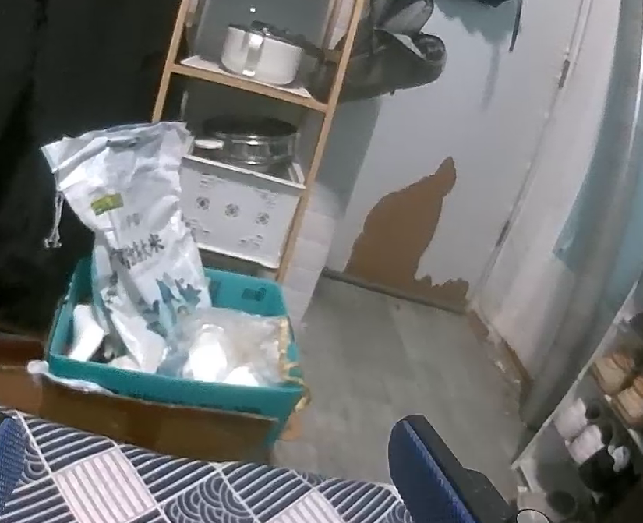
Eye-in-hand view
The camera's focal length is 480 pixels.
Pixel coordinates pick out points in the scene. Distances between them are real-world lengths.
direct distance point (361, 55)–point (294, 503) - 740 mm
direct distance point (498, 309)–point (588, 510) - 1001 mm
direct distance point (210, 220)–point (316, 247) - 475 mm
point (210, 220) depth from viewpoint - 826 mm
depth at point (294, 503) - 445 mm
